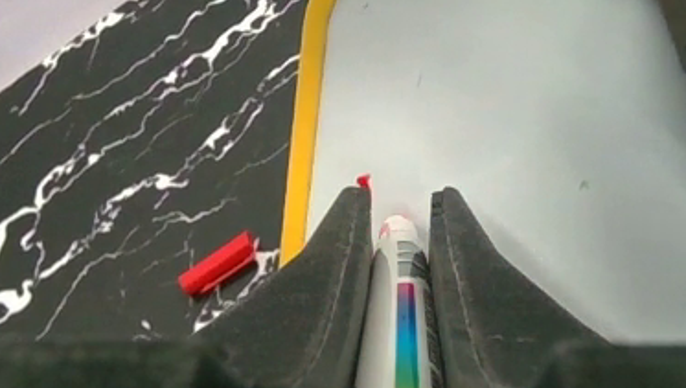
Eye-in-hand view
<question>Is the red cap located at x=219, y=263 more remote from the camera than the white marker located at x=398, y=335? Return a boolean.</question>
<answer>true</answer>
